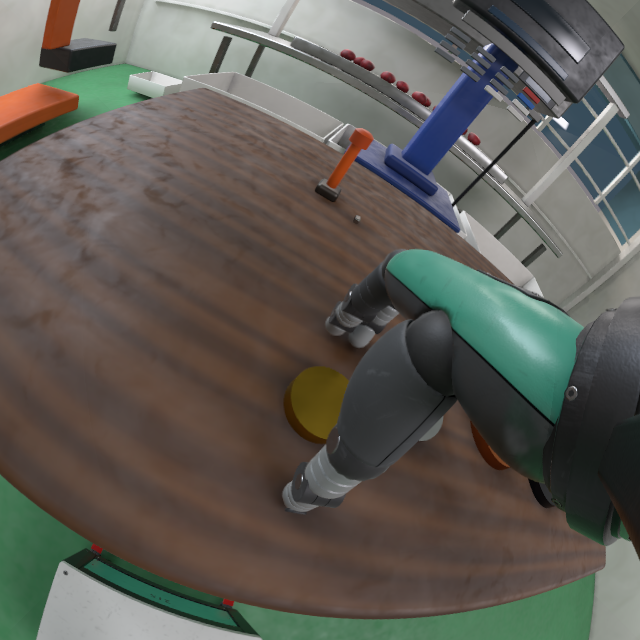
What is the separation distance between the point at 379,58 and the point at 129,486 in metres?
3.39

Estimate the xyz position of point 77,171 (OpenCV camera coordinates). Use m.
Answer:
(-0.259, -0.159, 0.222)

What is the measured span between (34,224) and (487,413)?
0.33m

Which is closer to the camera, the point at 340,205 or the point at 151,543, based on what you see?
the point at 151,543

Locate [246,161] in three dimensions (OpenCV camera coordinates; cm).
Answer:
(-10.2, -22.0, 37.2)

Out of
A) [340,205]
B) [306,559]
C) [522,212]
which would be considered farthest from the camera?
[522,212]

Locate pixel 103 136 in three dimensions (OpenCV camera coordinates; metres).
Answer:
(-0.279, -0.237, 0.268)

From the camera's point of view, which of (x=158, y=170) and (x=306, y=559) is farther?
(x=158, y=170)

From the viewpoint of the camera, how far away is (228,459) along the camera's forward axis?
0.546 feet

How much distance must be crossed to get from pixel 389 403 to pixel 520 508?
0.33m

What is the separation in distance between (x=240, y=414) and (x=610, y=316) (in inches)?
7.69

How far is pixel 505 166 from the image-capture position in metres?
2.56

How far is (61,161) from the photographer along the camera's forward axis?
216 millimetres

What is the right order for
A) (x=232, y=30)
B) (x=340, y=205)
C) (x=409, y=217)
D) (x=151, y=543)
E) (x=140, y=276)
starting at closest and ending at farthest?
1. (x=151, y=543)
2. (x=140, y=276)
3. (x=340, y=205)
4. (x=409, y=217)
5. (x=232, y=30)

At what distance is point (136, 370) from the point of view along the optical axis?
0.549 ft

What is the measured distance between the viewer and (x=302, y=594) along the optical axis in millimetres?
132

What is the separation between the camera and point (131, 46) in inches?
85.49

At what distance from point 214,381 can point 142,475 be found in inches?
3.12

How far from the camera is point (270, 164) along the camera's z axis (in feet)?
1.30

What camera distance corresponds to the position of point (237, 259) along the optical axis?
10.34 inches

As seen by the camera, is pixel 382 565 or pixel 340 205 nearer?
pixel 382 565

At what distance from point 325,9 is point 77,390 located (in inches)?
138.21

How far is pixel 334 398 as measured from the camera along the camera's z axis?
213 millimetres
